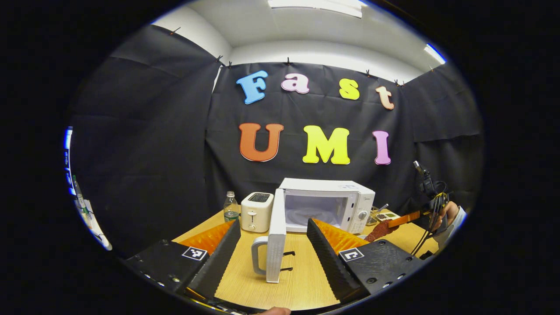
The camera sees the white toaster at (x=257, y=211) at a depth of 51 centimeters.
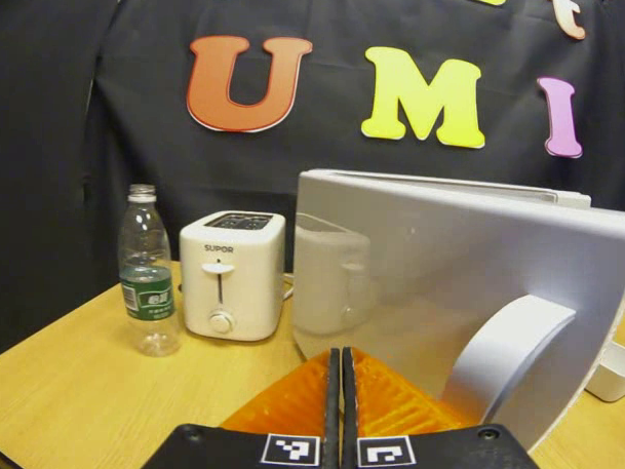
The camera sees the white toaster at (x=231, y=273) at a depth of 37 centimeters.
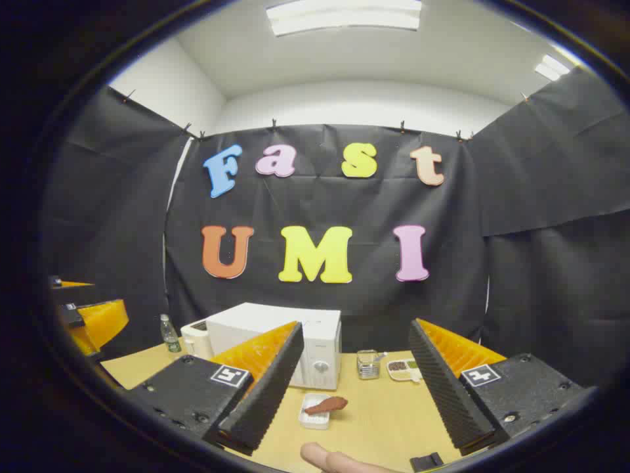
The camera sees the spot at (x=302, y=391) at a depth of 50 centimeters.
